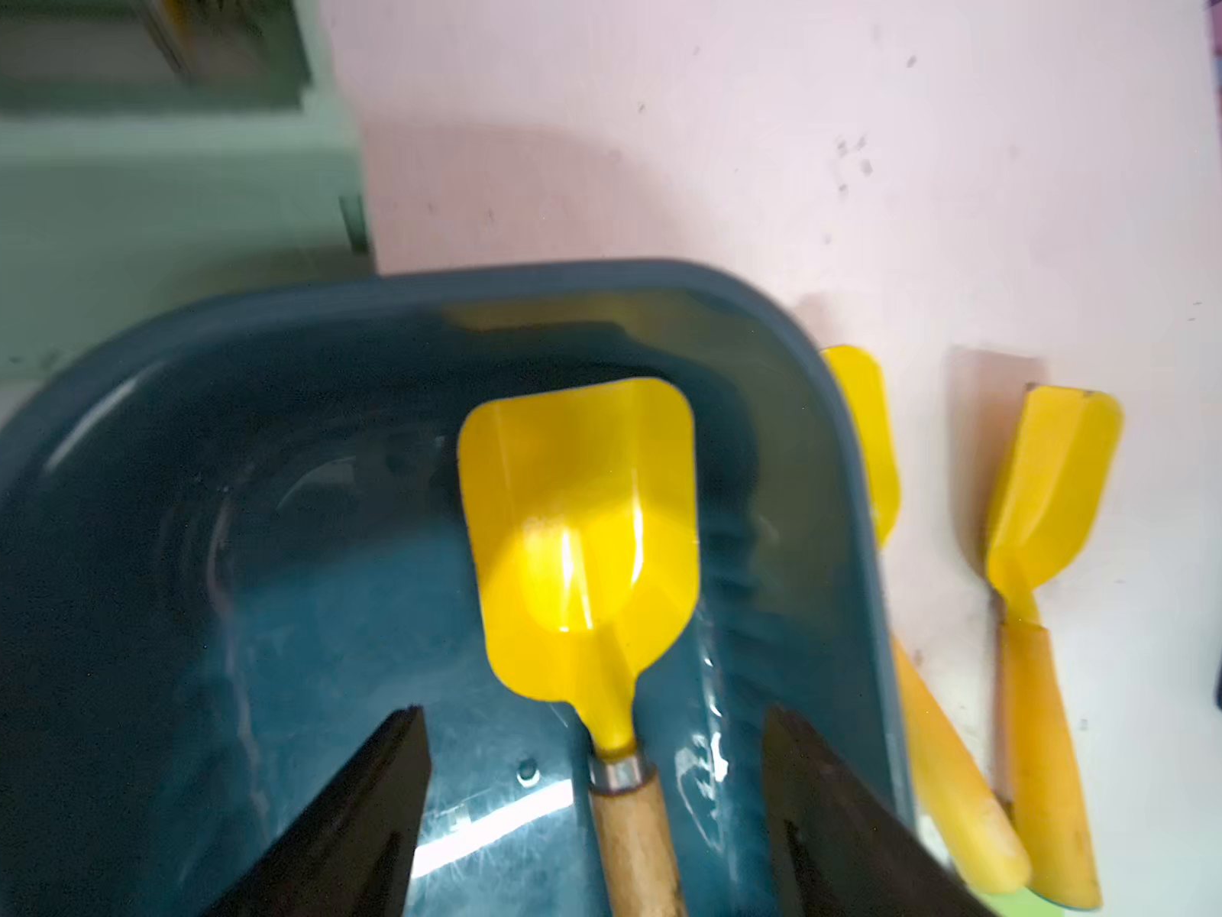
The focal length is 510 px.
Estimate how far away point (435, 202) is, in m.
0.151
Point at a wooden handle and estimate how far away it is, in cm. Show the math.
Location: (641, 870)
Endpoints: (601, 859), (671, 844)
Span in the image = sqrt((671 - 601)^2 + (859 - 844)^2) = 72 px
True span: about 2.0 cm
Distance from the camera = focal length * true span / span in the image = 510 * 2.0 / 72 = 14.2 cm
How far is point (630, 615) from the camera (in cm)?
15.1
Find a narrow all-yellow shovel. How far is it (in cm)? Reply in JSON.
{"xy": [580, 460], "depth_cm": 14.3}
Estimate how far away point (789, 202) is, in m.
0.196
